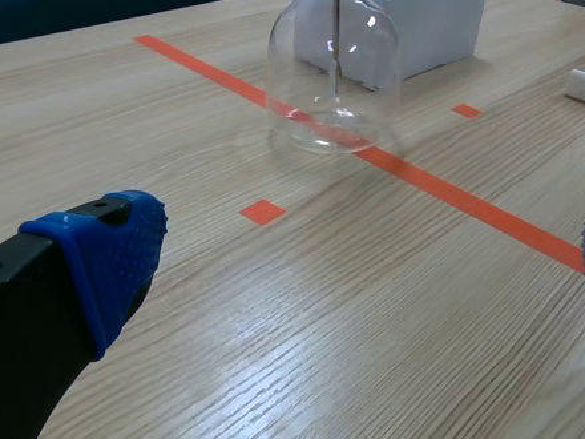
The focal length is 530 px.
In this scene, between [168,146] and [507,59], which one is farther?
[507,59]

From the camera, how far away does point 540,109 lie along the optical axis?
1.404 ft

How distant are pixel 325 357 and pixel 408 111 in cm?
25.9

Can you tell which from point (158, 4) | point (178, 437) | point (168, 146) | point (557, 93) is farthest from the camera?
point (158, 4)

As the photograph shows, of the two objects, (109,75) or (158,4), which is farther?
(158,4)

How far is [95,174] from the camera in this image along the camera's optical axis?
33.9cm

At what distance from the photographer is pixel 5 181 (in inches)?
13.09

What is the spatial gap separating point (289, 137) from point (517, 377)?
21.9 cm

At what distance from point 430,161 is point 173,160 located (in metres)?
0.175

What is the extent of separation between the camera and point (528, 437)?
0.629ft

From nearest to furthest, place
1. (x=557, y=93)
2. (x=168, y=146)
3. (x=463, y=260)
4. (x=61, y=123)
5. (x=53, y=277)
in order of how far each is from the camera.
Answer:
(x=53, y=277), (x=463, y=260), (x=168, y=146), (x=61, y=123), (x=557, y=93)

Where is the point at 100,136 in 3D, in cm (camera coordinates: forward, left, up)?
(38.0, 13.6, 5.9)

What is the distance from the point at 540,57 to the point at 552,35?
0.093m

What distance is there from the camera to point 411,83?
1.536 ft

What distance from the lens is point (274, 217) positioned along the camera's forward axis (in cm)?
30.5

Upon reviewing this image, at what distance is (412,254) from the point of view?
0.278 meters

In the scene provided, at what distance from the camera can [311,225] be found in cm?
29.8

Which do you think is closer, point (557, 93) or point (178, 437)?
point (178, 437)

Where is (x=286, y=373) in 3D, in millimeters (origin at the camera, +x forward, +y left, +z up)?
(217, 2, -64)

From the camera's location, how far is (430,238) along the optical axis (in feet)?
0.948

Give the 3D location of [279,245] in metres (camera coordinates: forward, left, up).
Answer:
(0.284, 0.007, -0.014)

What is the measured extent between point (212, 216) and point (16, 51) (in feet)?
1.125

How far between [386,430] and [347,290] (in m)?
0.076
